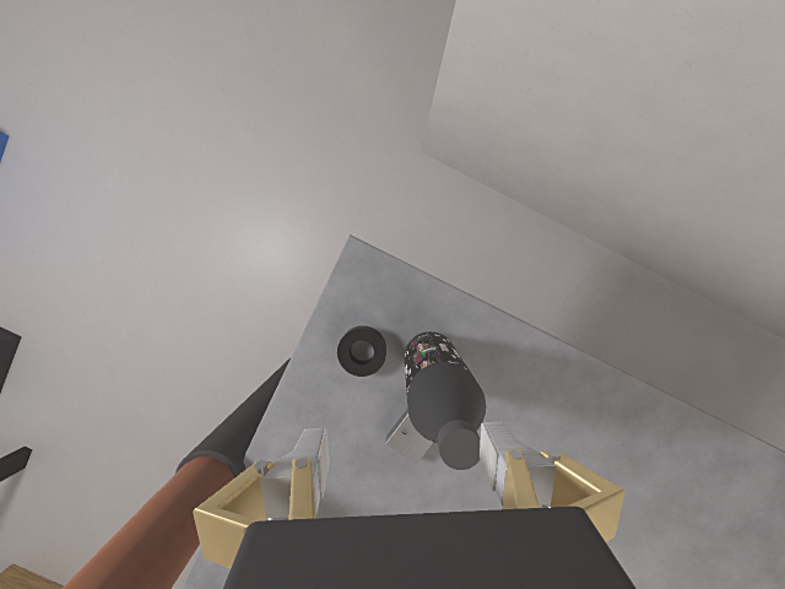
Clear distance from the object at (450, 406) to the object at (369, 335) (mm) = 24 mm
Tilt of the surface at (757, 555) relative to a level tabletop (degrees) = 0°
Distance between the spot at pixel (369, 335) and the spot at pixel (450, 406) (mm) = 183 mm
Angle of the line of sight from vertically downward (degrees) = 6°
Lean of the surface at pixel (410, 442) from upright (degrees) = 90°
